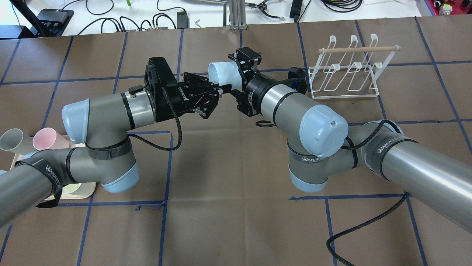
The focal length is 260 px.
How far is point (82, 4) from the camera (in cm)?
130.6
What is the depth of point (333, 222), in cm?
74.5
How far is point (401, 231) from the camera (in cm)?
72.7
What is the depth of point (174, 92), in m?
0.52
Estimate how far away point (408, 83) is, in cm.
91.9
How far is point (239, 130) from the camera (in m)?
0.89
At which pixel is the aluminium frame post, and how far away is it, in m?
(238, 22), 1.037 m
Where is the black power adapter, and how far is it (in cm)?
(183, 23), 118.9 cm
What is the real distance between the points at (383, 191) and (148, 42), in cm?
102.8
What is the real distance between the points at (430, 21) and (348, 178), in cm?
76.8
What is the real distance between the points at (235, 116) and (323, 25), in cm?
54.1
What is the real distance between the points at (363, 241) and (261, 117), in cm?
47.9
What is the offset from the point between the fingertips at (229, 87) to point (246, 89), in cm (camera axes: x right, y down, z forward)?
3.9, 1.9, -7.5
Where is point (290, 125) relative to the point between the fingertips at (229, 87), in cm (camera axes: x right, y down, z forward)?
10.8, 9.4, -16.9
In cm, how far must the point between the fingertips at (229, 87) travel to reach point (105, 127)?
27.7
